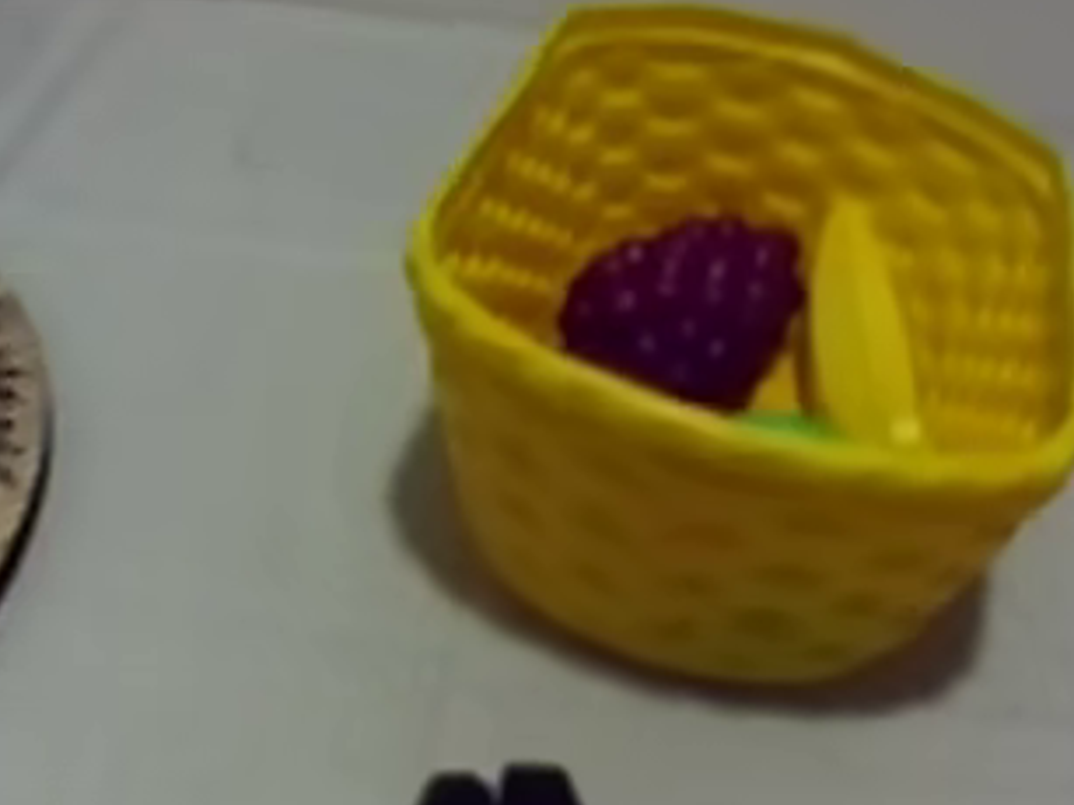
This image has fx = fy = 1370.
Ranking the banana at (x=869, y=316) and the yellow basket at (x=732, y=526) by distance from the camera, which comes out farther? banana
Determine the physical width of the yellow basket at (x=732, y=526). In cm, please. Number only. 17.5
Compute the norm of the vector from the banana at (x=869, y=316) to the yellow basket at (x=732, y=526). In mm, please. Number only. 160
